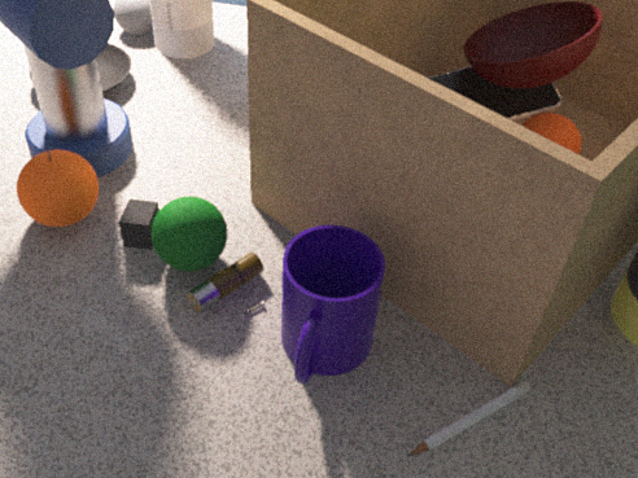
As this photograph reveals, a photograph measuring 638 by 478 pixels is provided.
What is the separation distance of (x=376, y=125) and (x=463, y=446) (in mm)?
247

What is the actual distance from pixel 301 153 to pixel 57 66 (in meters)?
0.231

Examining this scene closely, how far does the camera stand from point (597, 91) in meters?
0.825

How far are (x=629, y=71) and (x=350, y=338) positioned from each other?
471mm

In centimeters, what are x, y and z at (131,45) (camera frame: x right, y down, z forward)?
(-23.8, -24.5, 90.0)

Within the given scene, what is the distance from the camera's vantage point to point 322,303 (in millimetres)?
513

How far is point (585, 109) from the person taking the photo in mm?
845

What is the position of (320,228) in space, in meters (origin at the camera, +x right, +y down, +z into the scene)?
(0.001, -0.008, 0.559)

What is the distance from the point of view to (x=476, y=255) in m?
0.527

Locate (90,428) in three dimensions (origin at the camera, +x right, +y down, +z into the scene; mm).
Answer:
(-171, 141, 535)

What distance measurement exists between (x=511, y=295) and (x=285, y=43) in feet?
0.834

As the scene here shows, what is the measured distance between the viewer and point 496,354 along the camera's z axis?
1.875ft

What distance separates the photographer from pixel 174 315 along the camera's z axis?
611 millimetres

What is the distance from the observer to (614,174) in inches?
17.25

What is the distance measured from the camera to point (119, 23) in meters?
0.892

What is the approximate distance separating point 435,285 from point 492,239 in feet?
0.281

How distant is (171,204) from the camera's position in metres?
0.615
